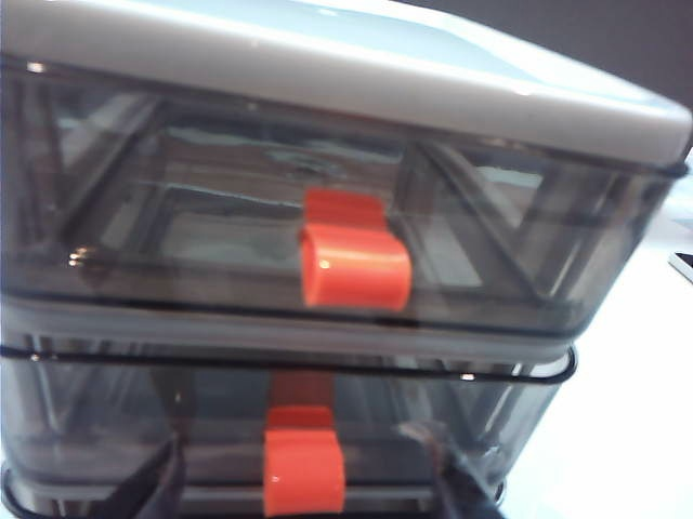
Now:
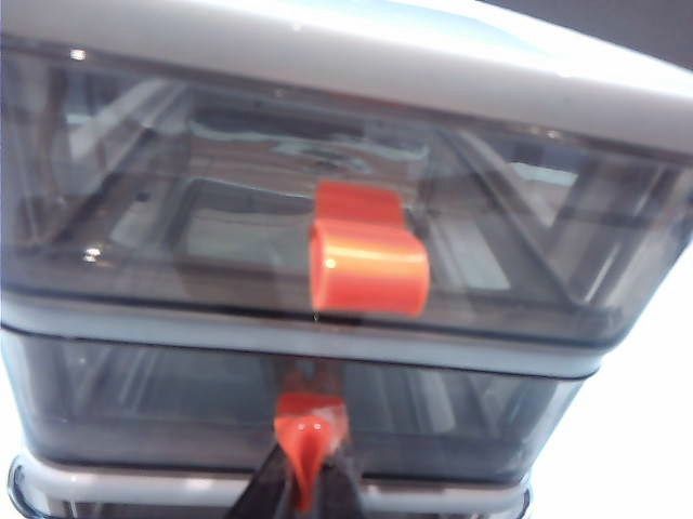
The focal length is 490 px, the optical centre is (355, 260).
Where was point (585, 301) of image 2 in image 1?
[549, 295]
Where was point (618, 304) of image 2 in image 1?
[580, 297]
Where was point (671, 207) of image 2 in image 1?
[626, 206]
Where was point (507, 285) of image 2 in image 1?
[479, 282]
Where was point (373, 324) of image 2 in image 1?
[357, 320]
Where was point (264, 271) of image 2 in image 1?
[258, 272]
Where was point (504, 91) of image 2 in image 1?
[473, 108]
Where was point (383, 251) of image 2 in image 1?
[369, 251]
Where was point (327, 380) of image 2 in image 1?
[315, 372]
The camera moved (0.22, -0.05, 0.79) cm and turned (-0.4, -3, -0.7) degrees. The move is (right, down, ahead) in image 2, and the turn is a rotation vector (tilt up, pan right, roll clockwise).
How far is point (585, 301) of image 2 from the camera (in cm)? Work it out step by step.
In image 1: (549, 295)
Lens distortion: small
Corrected for the turn = (549, 295) rotated by (0.4, 3, 0.7) degrees = (579, 295)
Shift in x = 579 − 585 = -6 px, too small to triangulate
Estimated depth ≈ 9.8 cm
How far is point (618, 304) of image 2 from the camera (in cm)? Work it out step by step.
In image 1: (580, 297)
Lens distortion: small
Corrected for the turn = (580, 297) rotated by (0.4, 3, 0.7) degrees = (611, 297)
Shift in x = 611 − 618 = -7 px, too small to triangulate
Estimated depth ≈ 9.8 cm
